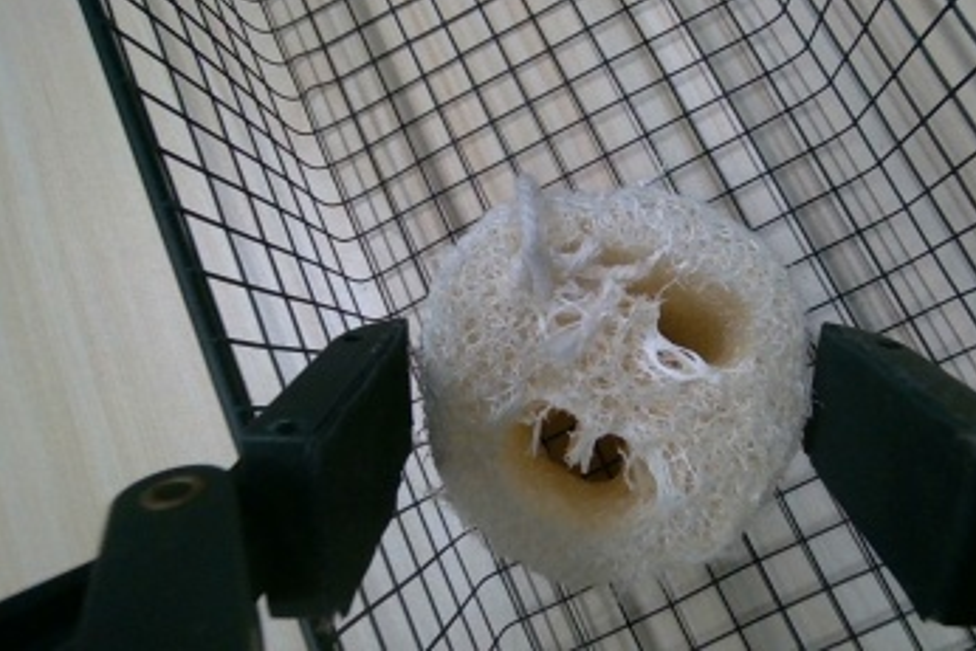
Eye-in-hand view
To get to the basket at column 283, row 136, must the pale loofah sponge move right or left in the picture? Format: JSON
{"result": "left"}

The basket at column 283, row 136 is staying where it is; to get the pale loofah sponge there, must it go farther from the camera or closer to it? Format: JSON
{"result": "farther"}

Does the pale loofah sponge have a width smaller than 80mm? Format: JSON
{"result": true}

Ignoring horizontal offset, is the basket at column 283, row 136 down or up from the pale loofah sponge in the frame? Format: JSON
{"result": "up"}

